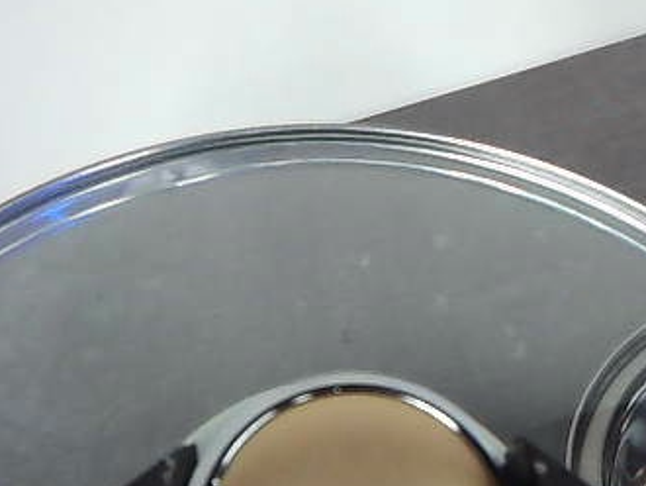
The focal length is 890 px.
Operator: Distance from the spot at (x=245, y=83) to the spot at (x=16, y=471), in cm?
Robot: 39.7 centimetres
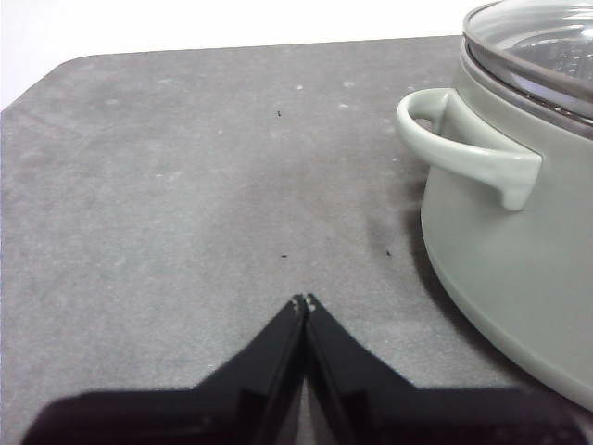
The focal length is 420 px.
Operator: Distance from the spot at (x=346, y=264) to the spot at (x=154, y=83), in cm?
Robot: 43.9 centimetres
